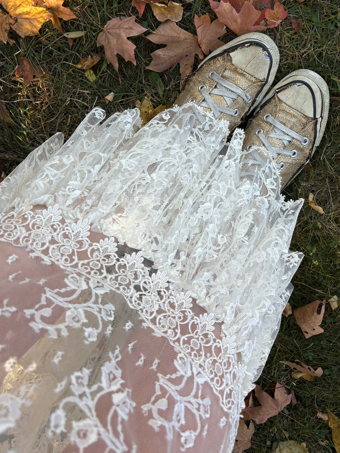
<question>Compute the depth of the gold glitter sneaker @ (291, 121) in camera coordinates. [cm] Reply in plain English.</question>
<answer>Maybe 65.1 centimetres.</answer>
<question>Estimate the distance from the camera to the point at (155, 33). [cm] Reply in plain English.</question>
<answer>Approximately 65.7 centimetres.</answer>
<question>Guess how far the small yellow leaf @ (148, 110) is from the lens. [cm] Reply in plain English.</question>
<answer>About 68.7 centimetres from the camera.</answer>
<question>Between the point at (180, 280) and the point at (199, 50), which is nearer the lens? Reply in plain English.</question>
<answer>Should be the point at (180, 280).</answer>
<question>What's the depth to the point at (298, 382) in cm? Reply in plain English.</question>
<answer>69.9 centimetres from the camera.</answer>
<question>Does the brown dry leaf @ (174, 49) fall at a range of less than 34 centimetres from the camera? Reply YES or NO.</question>
<answer>NO</answer>
<question>distance from the small yellow leaf @ (148, 110) to the brown dry leaf @ (174, 49) in cm? Reply in plain English.</question>
<answer>It's about 10.3 centimetres.</answer>
